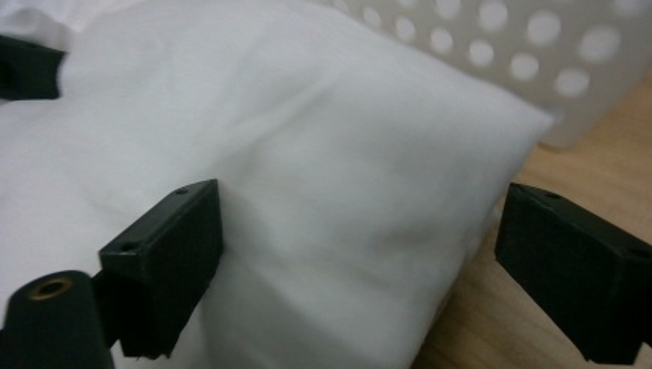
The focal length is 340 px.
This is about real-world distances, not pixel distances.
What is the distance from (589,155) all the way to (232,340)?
151mm

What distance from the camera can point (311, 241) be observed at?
10.3 centimetres

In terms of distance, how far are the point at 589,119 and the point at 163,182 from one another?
144mm

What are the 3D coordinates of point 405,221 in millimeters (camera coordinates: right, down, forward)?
(21, 10, 91)

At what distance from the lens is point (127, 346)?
0.210 feet

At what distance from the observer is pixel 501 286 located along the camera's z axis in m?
0.117

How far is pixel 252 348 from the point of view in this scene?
89 mm

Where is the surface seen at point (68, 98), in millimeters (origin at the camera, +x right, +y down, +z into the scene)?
(-102, -34, 131)

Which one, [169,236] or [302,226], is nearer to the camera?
[169,236]

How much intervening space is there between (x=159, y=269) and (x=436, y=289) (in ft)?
0.256

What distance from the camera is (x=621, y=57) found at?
0.096m

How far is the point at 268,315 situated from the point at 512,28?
0.115 m

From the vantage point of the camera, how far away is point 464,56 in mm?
128

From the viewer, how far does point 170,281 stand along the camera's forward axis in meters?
0.068

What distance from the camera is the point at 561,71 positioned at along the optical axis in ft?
0.359

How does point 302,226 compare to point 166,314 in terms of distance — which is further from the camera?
point 302,226

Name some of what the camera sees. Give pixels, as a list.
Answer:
- cloth (308, 116)
